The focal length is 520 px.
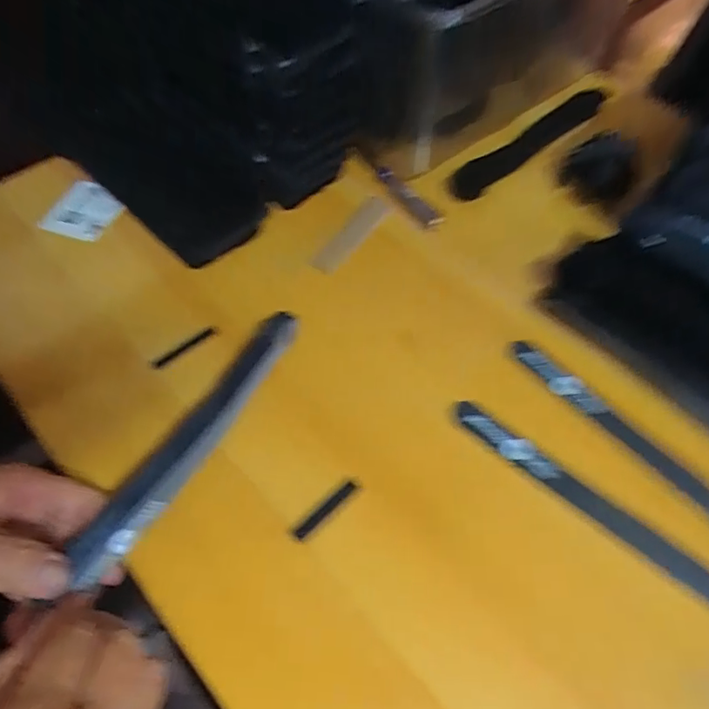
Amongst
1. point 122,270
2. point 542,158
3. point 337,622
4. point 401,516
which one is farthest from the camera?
point 542,158

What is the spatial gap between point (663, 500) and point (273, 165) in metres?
0.368

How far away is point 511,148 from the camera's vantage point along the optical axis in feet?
1.534

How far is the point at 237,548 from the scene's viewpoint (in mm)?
281

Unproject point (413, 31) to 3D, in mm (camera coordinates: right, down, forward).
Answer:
(41, -224, 362)

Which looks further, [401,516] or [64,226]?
[64,226]

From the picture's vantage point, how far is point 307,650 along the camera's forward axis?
0.262m

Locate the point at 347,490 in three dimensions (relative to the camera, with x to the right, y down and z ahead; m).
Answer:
(-0.004, 0.079, 0.303)

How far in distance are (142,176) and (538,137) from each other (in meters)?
0.380

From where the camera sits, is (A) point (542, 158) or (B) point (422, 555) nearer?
(B) point (422, 555)

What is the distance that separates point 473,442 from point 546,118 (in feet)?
1.157

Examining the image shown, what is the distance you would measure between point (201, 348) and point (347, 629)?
0.639ft

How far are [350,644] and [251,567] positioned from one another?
64 mm

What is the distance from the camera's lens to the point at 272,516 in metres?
0.289

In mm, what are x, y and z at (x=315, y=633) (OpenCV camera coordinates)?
(-20, 142, 265)

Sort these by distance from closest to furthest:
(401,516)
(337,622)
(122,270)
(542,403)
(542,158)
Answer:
(337,622) < (401,516) < (542,403) < (122,270) < (542,158)

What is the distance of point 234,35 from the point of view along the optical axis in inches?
13.74

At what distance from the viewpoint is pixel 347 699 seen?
25.1 cm

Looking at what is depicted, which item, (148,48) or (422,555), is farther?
(148,48)

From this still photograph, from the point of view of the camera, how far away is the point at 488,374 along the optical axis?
35.5cm

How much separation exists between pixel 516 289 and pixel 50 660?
347mm

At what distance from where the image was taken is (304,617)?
0.880 feet

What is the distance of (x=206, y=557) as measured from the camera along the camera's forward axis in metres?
0.277
